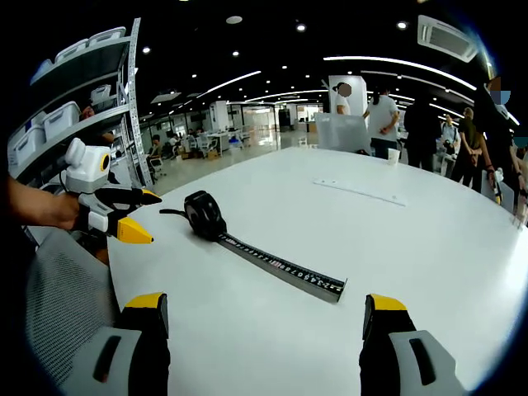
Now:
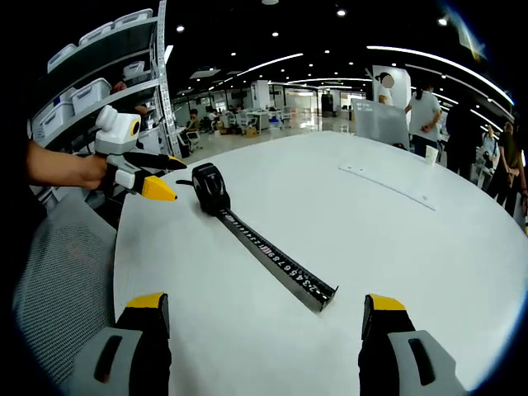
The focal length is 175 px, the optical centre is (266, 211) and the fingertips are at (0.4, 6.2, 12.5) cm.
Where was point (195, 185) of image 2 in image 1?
[190, 213]
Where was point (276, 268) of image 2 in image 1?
[290, 277]
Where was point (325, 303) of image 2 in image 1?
[341, 293]
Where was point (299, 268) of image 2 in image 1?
[310, 272]
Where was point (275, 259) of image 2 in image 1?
[287, 270]
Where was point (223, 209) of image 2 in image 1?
[221, 234]
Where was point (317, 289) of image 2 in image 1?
[330, 285]
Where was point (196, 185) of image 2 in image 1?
[191, 213]
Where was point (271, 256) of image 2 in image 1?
[283, 268]
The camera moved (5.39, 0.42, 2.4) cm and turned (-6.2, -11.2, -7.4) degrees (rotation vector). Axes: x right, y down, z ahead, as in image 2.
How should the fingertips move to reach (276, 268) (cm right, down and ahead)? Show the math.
Same point in image 1: (290, 277)
Lens distortion: small
Without the rotation = (290, 277) rotated by (6.2, 11.2, 7.4) degrees = (317, 263)
Disparity in x = 317 − 276 = 41 px
Pixels from centre = 317 − 266 = 51 px
Depth = (focal length × move right − pixels from centre × move ahead) ÷ disparity = (175 × 5.39 − 51 × 2.4) ÷ 41 = (943.25 − 122.4) ÷ 41 = 820.85 ÷ 41 = 20.0 cm
Right of the camera ≈ 1.3 cm
Down from the camera ≈ 6.8 cm
From the fingertips = (right, down, depth) − fingertips = (1.3, 6.8, 20.0) − (0.4, 6.2, 12.5) = (0.9, 0.6, 7.5) cm
If I closed now, would that point be between the fingertips? no
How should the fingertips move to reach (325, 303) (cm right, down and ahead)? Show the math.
Same point in image 1: (341, 293)
Lens distortion: too large to triangulate
Depth ≈ 14.8 cm
Right of the camera ≈ 5.8 cm
Down from the camera ≈ 9.0 cm
From the fingertips = (right, down, depth) − fingertips = (5.8, 9.0, 14.8) − (0.4, 6.2, 12.5) = (5.4, 2.8, 2.3) cm
If I closed now, would that point be between the fingertips? no
